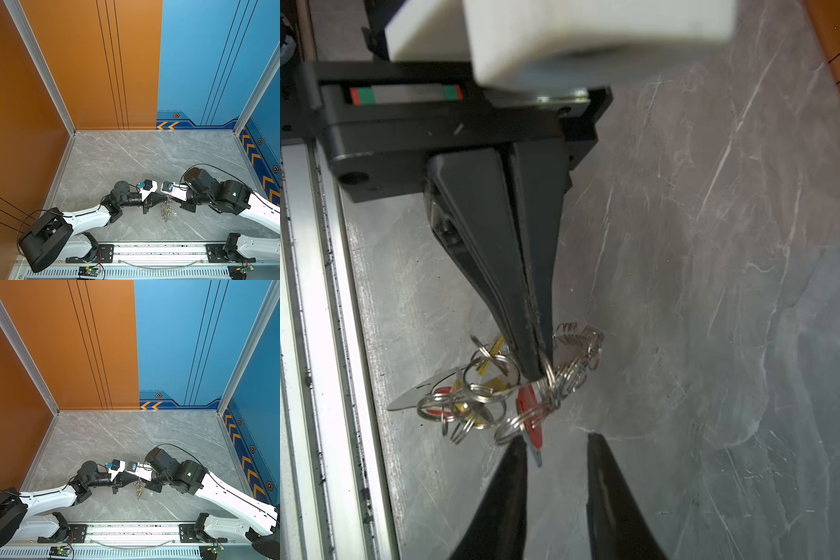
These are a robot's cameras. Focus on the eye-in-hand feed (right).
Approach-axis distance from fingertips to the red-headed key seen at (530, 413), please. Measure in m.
Something like 0.023 meters.
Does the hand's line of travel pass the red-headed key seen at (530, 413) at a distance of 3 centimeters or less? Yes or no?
yes
